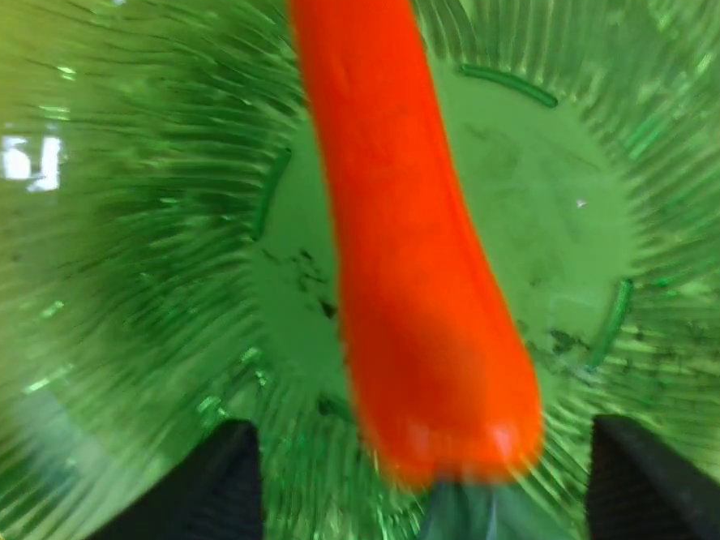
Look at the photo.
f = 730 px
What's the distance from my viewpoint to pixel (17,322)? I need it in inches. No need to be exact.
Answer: 8 inches
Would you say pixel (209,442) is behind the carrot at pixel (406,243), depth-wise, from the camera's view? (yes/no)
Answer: no
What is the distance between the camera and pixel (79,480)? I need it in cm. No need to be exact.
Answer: 19 centimeters
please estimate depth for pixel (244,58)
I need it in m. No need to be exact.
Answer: 0.20 meters
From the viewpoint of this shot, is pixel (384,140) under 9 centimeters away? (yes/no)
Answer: no
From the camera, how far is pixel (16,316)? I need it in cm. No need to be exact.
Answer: 19 centimeters
